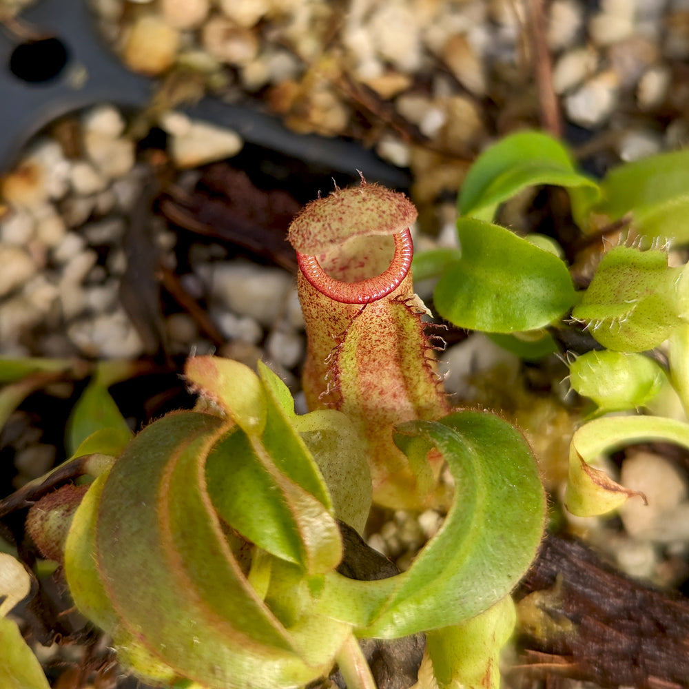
Checking the pitcher mouth opening at (366,285) against the pale pebble at (251,289), the farther from the camera turns out to be the pale pebble.
The distance from the camera to the spot at (433,557) is 7.3 cm.
The distance between the camera and the young leaf at (462,539) comes out to 7.4 cm.
The spot at (541,386) lies at roughly 10.9 cm from the camera.
The distance between the lens and the spot at (474,532) is 7.5 cm.
From the viewpoint of this photo, the spot at (9,166) is 11.5 cm away.
